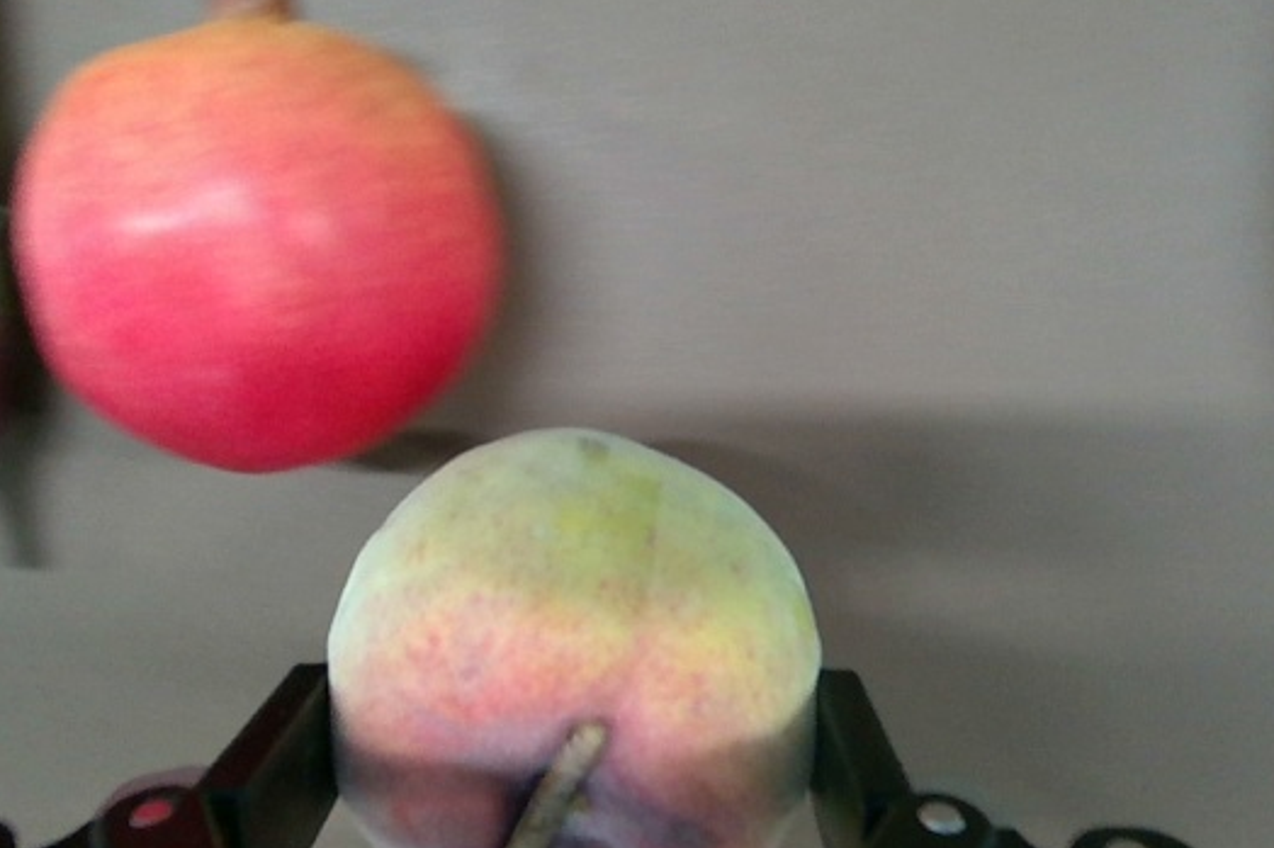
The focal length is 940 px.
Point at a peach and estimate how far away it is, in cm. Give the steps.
Pixel: (567, 579)
Opposite edges: (335, 611), (810, 737)
Apparent size = √((810 − 335)² + (737 − 611)²) = 491 px
True size ≈ 7.4 cm
Distance = focal length × true size ÷ apparent size = 940 × 7.4 ÷ 491 = 14.2 cm
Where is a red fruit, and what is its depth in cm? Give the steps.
Pixel: (258, 239)
Opposite edges: (56, 93), (449, 383)
Apparent size = √((449 − 56)² + (383 − 93)²) = 488 px
True size ≈ 7.7 cm
Distance = focal length × true size ÷ apparent size = 940 × 7.7 ÷ 488 = 14.8 cm
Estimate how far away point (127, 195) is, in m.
0.139
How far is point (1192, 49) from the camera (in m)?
0.200
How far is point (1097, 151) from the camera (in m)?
0.202
